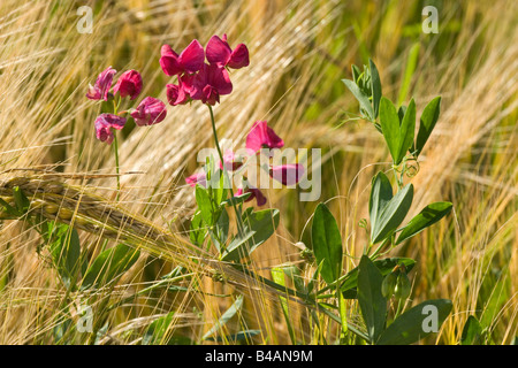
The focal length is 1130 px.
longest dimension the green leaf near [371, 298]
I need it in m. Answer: ~0.032 m
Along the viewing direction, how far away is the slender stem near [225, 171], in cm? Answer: ~43.1 cm
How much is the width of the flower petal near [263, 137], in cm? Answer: ~1.5 cm
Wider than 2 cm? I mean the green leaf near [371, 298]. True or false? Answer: False
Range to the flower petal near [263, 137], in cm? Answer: ~44.5 cm
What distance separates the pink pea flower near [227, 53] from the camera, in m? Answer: ~0.434 m
